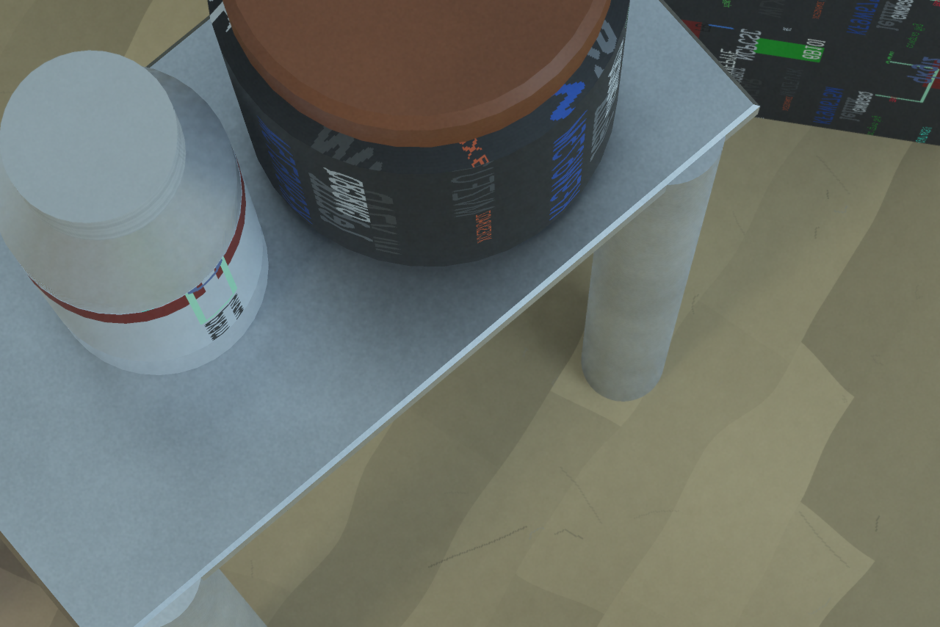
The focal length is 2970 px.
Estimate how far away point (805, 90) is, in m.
0.83
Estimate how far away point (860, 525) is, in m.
0.84
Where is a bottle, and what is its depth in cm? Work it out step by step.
Location: (130, 212)
Endpoints: (31, 280), (228, 140)
Span in the image = √((228 - 31)² + (280 - 140)²) = 242 px
True span ≈ 4.3 cm
Distance = focal length · true span / span in the image = 2970 · 4.3 / 242 = 52.8 cm
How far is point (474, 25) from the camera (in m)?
0.50
